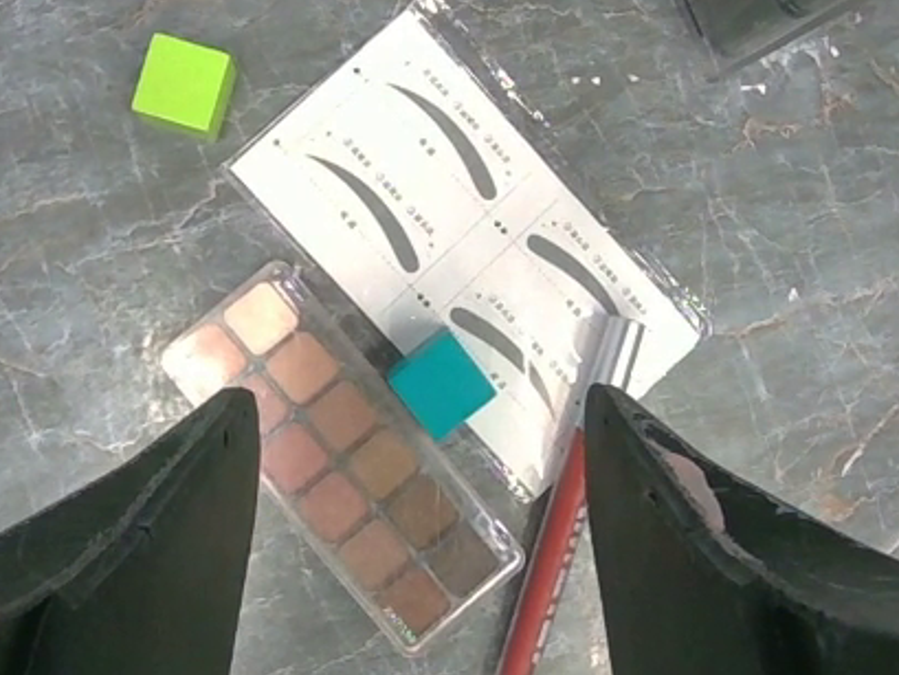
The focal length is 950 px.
The vector from the teal cube at (440, 388) to the green cube at (185, 84) has a length of 12.1 cm.
The green cube at (185, 84) measures 2.8 cm across.
The camera sees the green cube at (185, 84) at a depth of 28.9 cm.
The scene depth at the teal cube at (440, 388) is 29.6 cm.
The teal cube at (440, 388) is roughly 2.5 cm across.
